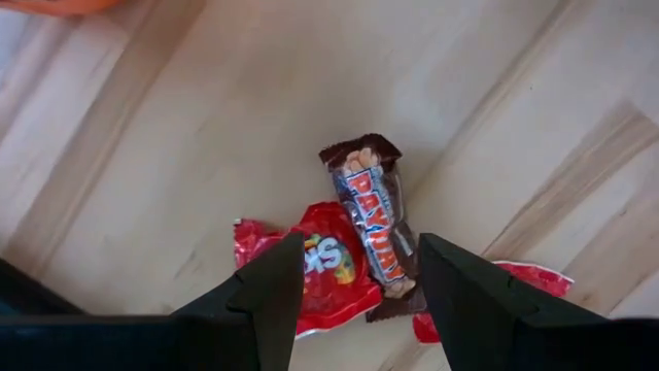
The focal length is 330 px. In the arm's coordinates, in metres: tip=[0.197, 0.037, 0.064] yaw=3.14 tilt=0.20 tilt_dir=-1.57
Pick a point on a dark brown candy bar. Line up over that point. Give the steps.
Dark brown candy bar: pixel (360, 159)
Spot straight below the gripper: (354, 212)
Gap right in the image ≈ 0.004 m
Gap up in the image ≈ 0.026 m
Image right, in the arm's axes = (cos(yaw), sin(yaw)) = (cos(3.14), sin(3.14)) = (-1.000, 0.002)
Image up, in the arm's axes = (-sin(yaw), cos(yaw)) = (-0.002, -1.000)
Move = gap right × image right + gap up × image up = 0.004 × (-1.000, 0.002) + 0.026 × (-0.002, -1.000) = (-0.004, -0.026) m
Goal = tip + move = (0.197, 0.037) + (-0.004, -0.026) = (0.193, 0.011) m
Length of the move = √((-0.004)² + (-0.026)²) = 0.026 m
Lined up before moving (within 0.02 m)? 0.026 ≥ 0.02, so no
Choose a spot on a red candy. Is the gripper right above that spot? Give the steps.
Red candy: pixel (342, 294)
Spot straight below the gripper: (354, 212)
Gap right in the image ≈ -0.006 m
Gap up in the image ≈ -0.040 m
Image right, in the arm's axes = (cos(yaw), sin(yaw)) = (cos(3.14), sin(3.14)) = (-1.000, 0.002)
Image up, in the arm's axes = (-sin(yaw), cos(yaw)) = (-0.002, -1.000)
Move = gap right × image right + gap up × image up = -0.006 × (-1.000, 0.002) + (-0.040) × (-0.002, -1.000) = (0.006, 0.040) m
Goal = tip + move = (0.197, 0.037) + (0.006, 0.040) = (0.203, 0.077) m
Length of the move = √(0.006² + 0.040²) = 0.040 m
Lined up (within 0.02 m)? 0.040 ≥ 0.02, so no
